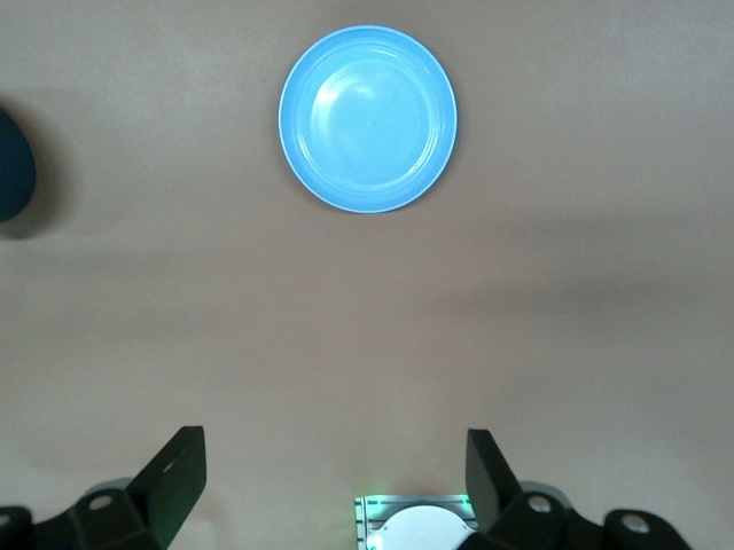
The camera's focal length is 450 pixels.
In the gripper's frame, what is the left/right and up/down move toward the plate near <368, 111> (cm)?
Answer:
right: 1.3 centimeters; up: 20.7 centimeters
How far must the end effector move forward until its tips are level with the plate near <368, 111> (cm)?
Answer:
roughly 36.8 centimeters
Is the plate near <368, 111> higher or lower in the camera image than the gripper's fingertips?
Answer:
higher
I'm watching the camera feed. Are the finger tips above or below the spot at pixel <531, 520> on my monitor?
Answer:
above
